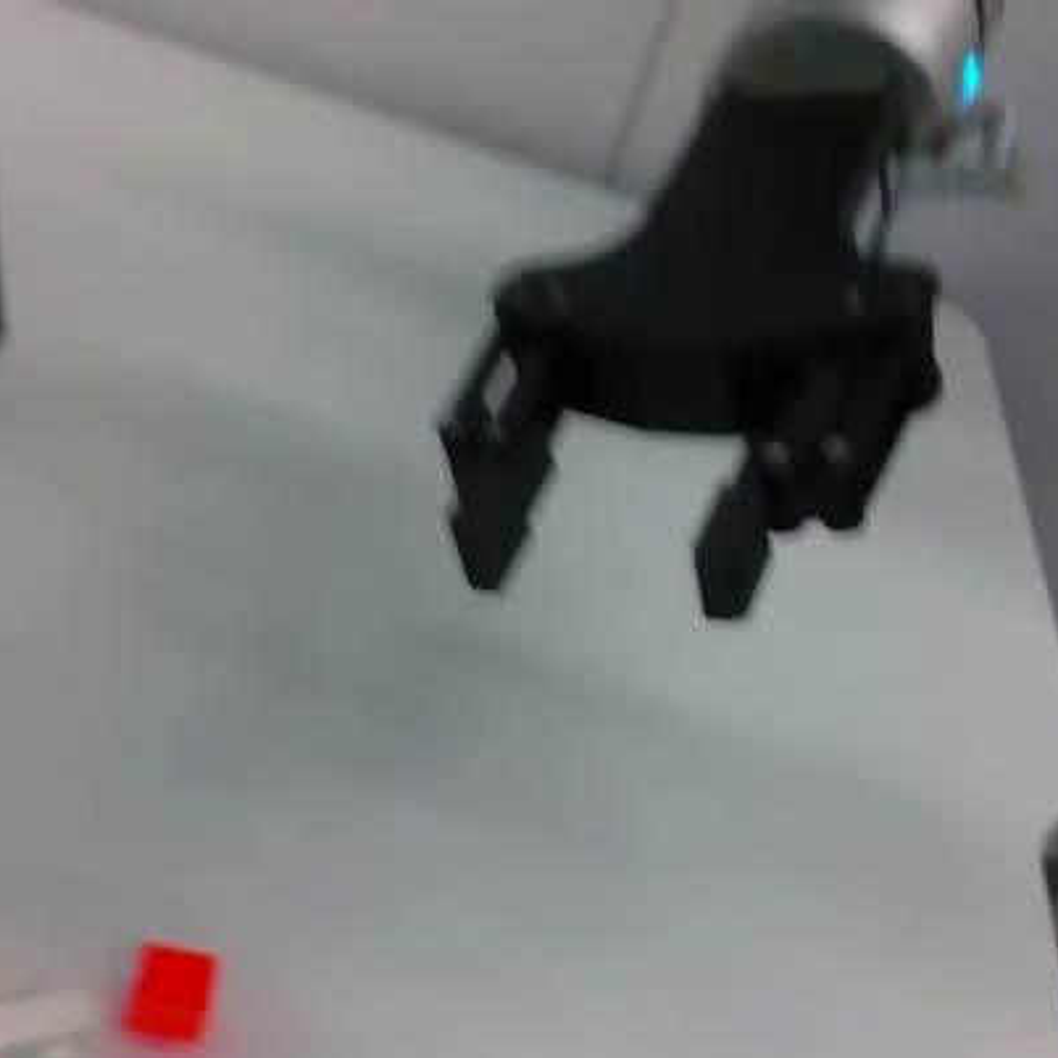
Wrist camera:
Q: If the robot turns its camera a little to the left, does the small red block at pixel x=167, y=1006 move toward the middle of the view?
A: yes
Q: Measured horizontally, which side edge of the photo is a shorter distance from the small red block at pixel x=167, y=1006: right or left?
A: left
